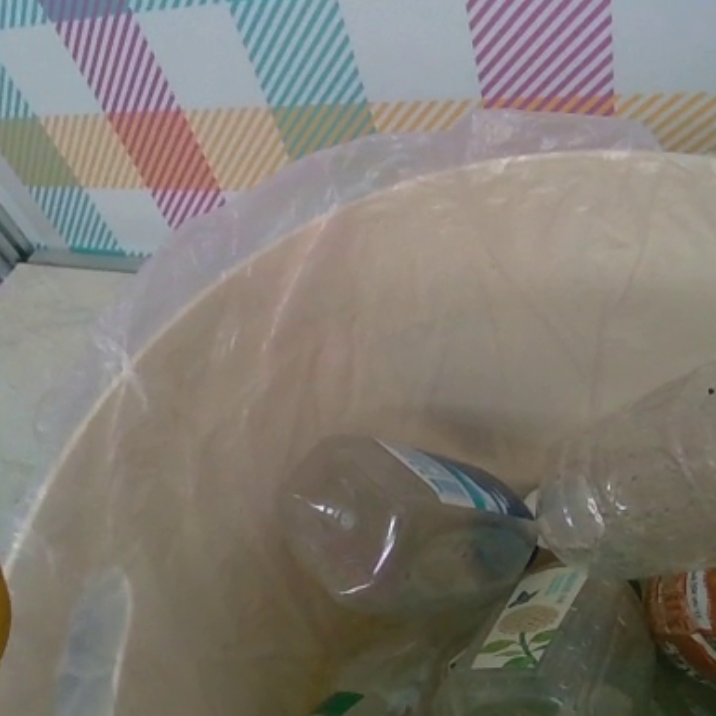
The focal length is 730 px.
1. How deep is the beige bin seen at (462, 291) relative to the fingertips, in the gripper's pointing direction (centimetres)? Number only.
18.2
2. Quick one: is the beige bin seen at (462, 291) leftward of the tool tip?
no
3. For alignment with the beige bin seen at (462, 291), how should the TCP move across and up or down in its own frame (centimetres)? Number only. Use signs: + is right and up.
[3.8, -4.3]
